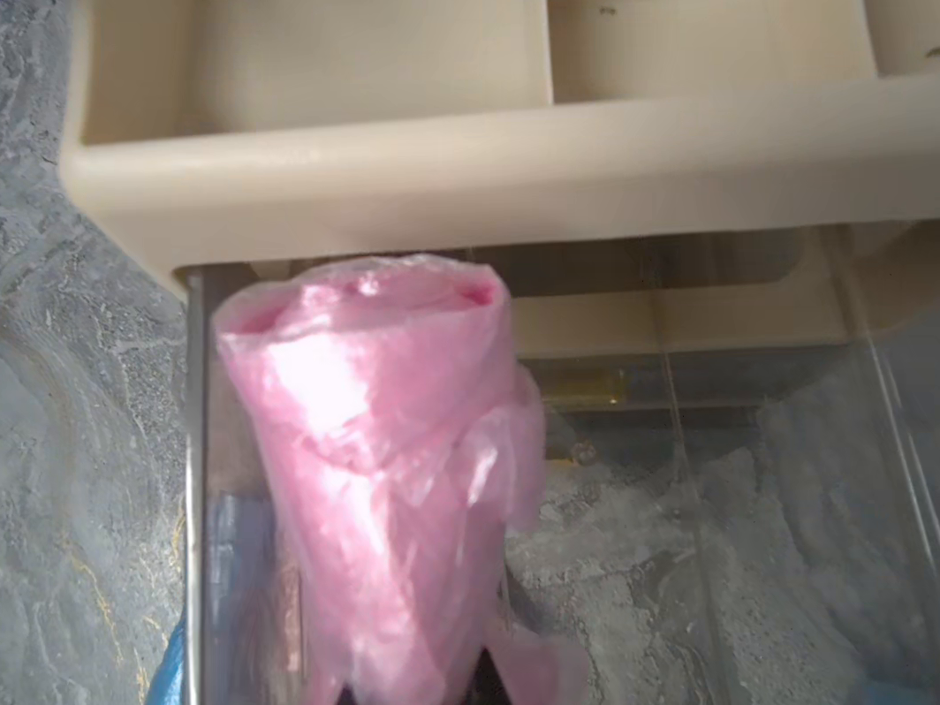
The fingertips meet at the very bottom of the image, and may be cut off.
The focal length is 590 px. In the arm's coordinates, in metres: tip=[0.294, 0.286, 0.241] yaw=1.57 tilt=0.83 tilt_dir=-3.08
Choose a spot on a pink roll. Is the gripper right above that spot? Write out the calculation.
Pink roll: pixel (387, 467)
Spot straight below the gripper: (431, 682)
Offset right in the image ≈ -0.003 m
Offset up in the image ≈ 0.026 m
Image right, in the arm's axes = (cos(yaw), sin(yaw)) = (cos(1.57), sin(1.57)) = (0.001, 1.000)
Image up, in the arm's axes = (-sin(yaw), cos(yaw)) = (-1.000, 0.001)
Move = offset right * image right + offset up * image up = -0.003 * (0.001, 1.000) + 0.026 * (-1.000, 0.001) = (-0.026, -0.003) m
New position = tip + move = (0.294, 0.286) + (-0.026, -0.003) = (0.268, 0.283) m
Distance to move = sqrt((-0.026)^2 + (-0.003)^2) = 0.026 m
Lined up (within 0.02 m)? 0.026 >= 0.02, so no
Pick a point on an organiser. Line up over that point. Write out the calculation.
Organiser: pixel (523, 172)
Spot straight below the gripper: (431, 682)
Offset right in the image ≈ 0.017 m
Offset up in the image ≈ 0.077 m
Image right, in the arm's axes = (cos(yaw), sin(yaw)) = (cos(1.57), sin(1.57)) = (0.001, 1.000)
Image up, in the arm's axes = (-sin(yaw), cos(yaw)) = (-1.000, 0.001)
Move = offset right * image right + offset up * image up = 0.017 * (0.001, 1.000) + 0.077 * (-1.000, 0.001) = (-0.077, 0.017) m
New position = tip + move = (0.294, 0.286) + (-0.077, 0.017) = (0.217, 0.303) m
Distance to move = sqrt((-0.077)^2 + 0.017^2) = 0.079 m
Already lined up (within 0.02 m)? 0.079 >= 0.02, so no
